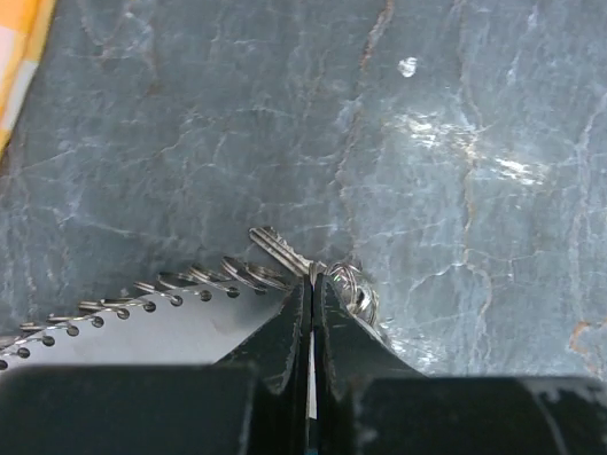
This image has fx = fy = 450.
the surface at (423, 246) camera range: 17.5 centimetres
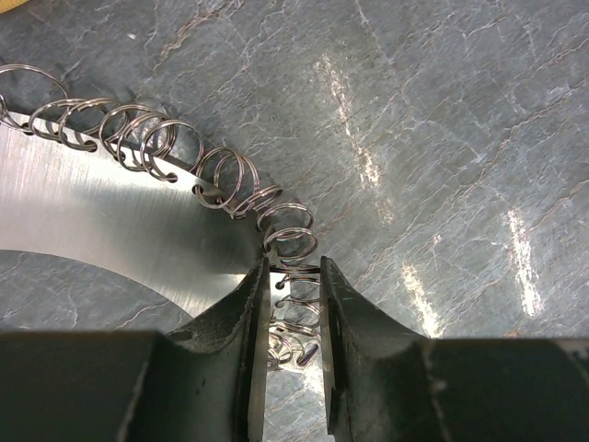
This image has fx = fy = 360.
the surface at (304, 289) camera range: 16.8 centimetres
